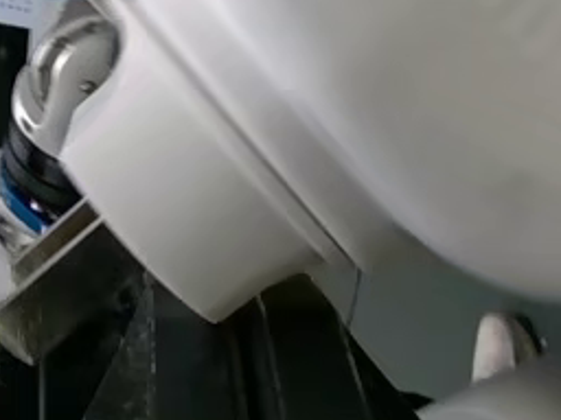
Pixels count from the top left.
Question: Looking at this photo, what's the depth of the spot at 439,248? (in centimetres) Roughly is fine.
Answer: 6 centimetres.

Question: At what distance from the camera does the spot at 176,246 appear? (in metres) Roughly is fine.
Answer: 0.07 metres.

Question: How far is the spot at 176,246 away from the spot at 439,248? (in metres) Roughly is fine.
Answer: 0.02 metres.

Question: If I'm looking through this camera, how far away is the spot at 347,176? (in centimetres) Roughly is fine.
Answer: 6 centimetres.

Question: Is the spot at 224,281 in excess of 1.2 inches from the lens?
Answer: Yes.

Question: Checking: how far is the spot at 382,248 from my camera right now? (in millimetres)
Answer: 70 millimetres.

